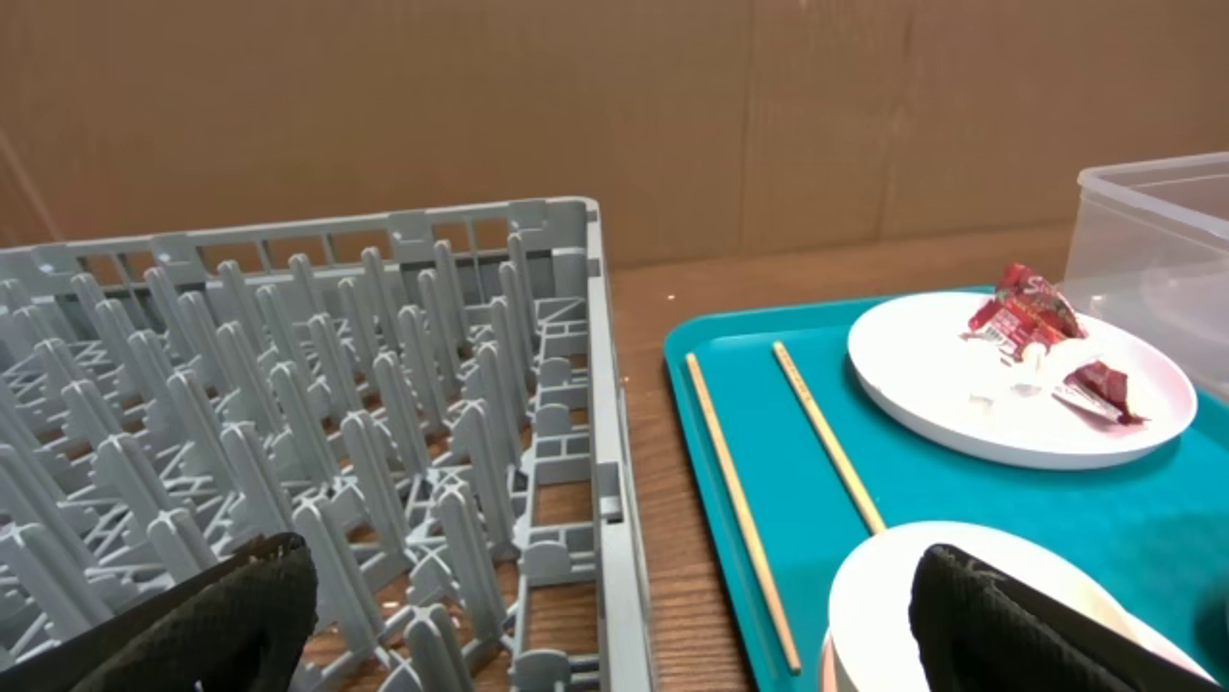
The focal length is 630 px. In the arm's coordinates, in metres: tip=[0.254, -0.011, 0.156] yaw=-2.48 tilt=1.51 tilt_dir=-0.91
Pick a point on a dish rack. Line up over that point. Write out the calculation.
Dish rack: at (335, 395)
Where the gripper would land: below the picture
Offset right in the picture ≈ -0.179 m
Offset up in the picture ≈ 0.249 m
Picture right, in the arm's axes = (cos(yaw), sin(yaw)) = (cos(-2.48), sin(-2.48)) = (-0.789, -0.614)
Picture up, in the arm's axes = (-sin(yaw), cos(yaw)) = (0.614, -0.789)
Move = offset right × picture right + offset up × picture up = -0.179 × (-0.789, -0.614) + 0.249 × (0.614, -0.789) = (0.294, -0.087) m
New position = tip + move = (0.254, -0.011) + (0.294, -0.087) = (0.548, -0.098) m
Length of the move = √(0.294² + (-0.087)²) = 0.307 m
Lined up to begin with (within 0.02 m)? 0.307 ≥ 0.02, so no
